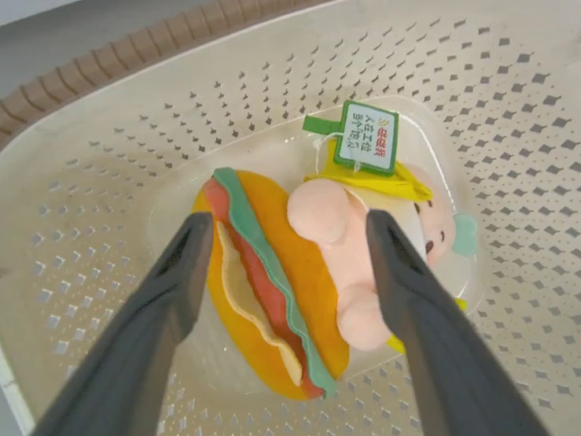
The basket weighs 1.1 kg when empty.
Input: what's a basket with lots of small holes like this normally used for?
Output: It's normally used for holding laundry or storing household items.
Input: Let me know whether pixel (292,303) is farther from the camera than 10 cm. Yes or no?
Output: Yes.
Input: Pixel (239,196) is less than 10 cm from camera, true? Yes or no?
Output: No.
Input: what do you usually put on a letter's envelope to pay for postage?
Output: A stamp
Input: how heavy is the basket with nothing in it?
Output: 1.1 kg
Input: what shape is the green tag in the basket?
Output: It's roughly square with rounded corners.
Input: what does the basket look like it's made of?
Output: Off-white plastic
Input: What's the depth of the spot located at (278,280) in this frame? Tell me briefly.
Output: Looks like 20.0 cm.
